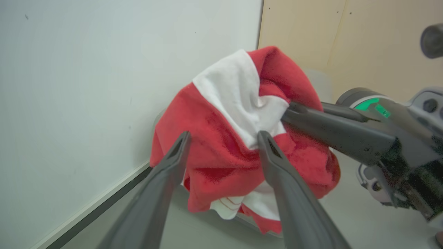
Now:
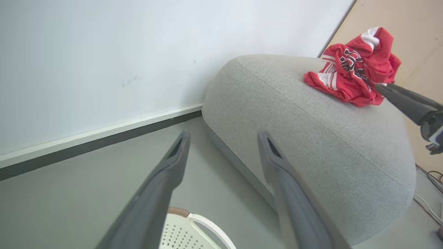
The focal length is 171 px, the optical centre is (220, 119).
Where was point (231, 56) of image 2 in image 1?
[163, 106]
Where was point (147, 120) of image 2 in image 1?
[108, 193]
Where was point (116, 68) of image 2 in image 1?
[56, 169]
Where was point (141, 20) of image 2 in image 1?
[60, 126]
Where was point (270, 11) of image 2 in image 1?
[180, 59]
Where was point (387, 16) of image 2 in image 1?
[288, 12]
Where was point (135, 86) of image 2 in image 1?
[81, 173]
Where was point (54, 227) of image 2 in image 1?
out of view
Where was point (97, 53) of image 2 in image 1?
[34, 168]
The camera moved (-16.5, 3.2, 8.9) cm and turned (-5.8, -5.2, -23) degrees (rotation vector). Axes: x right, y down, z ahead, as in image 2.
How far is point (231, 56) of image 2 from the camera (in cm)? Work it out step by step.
Same point in image 1: (163, 106)
Lens distortion: small
Corrected for the turn = (163, 106) rotated by (5.8, 5.2, 23) degrees = (191, 71)
Disparity in x = 191 - 231 = -40 px
Pixels from centre = 191 - 220 = -29 px
Depth = (focal length * move right - pixels from centre * move ahead) / disparity = (171 * (-16.5) - (-29) * 8.9) / (-40) = (-2821.5 - (-258.1)) / (-40) = -2563.4 / (-40) = 64.1 cm
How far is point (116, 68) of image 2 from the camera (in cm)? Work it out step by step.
Same point in image 1: (56, 169)
Lens distortion: too large to triangulate
Depth: about 37.6 cm
